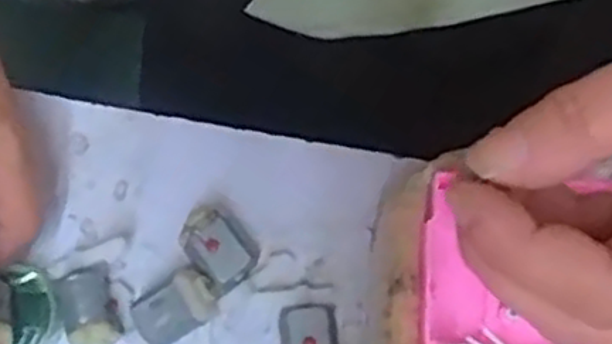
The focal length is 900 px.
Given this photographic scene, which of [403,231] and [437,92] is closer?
[403,231]

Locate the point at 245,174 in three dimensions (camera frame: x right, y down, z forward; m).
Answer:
(-0.022, 0.001, 0.333)

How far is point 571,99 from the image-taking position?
219 millimetres

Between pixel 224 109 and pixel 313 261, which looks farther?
pixel 224 109

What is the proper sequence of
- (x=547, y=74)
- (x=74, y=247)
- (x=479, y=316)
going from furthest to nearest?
(x=547, y=74)
(x=74, y=247)
(x=479, y=316)

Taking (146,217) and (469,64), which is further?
(469,64)

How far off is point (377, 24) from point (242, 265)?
0.467 feet

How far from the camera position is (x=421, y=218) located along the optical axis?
291 mm

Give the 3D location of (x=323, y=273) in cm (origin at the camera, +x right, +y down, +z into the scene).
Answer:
(0.6, 3.7, 32.4)

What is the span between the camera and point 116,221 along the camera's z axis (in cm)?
32.8

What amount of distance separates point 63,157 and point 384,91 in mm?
162

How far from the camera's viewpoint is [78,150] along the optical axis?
13.33 inches

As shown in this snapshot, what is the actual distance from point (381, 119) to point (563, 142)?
0.711 ft

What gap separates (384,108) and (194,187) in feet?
0.430

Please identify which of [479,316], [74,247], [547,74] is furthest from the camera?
[547,74]

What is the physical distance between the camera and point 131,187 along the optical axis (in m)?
0.333

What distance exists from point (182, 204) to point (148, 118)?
3.7cm

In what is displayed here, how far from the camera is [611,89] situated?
0.217 meters

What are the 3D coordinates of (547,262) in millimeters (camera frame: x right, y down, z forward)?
(54, 20, 206)

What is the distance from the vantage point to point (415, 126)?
1.406 feet

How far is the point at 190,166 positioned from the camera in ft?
1.095

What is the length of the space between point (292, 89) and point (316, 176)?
10.9 centimetres

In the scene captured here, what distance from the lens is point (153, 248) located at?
324mm
